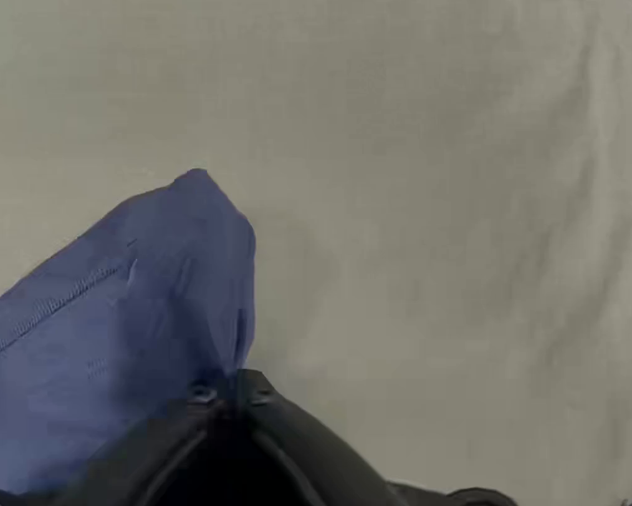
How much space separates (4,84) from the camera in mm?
168

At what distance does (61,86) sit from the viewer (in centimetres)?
16.5

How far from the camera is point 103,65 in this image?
0.172 meters

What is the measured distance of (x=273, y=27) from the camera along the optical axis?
7.24 inches

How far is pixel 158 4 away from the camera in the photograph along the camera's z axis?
0.197 m

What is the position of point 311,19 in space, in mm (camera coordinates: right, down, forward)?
(4, -141, 188)

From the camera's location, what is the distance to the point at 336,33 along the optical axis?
18.2 centimetres

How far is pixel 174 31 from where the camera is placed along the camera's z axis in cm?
18.3

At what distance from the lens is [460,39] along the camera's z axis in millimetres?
190

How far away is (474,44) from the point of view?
0.623 feet
